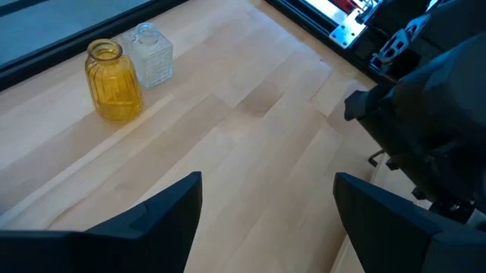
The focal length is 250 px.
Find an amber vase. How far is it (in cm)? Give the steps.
Pixel: (110, 71)
Endpoints: (88, 85), (134, 74)
Span in pixels = √((134 - 88)² + (85 - 74)²) = 47 px
Physical span ≈ 5.6 cm
Depth = focal length · physical span / span in pixels = 250 · 5.6 / 47 = 29.8 cm
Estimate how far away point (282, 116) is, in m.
0.45
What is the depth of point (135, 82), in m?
0.33
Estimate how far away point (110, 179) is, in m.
0.32
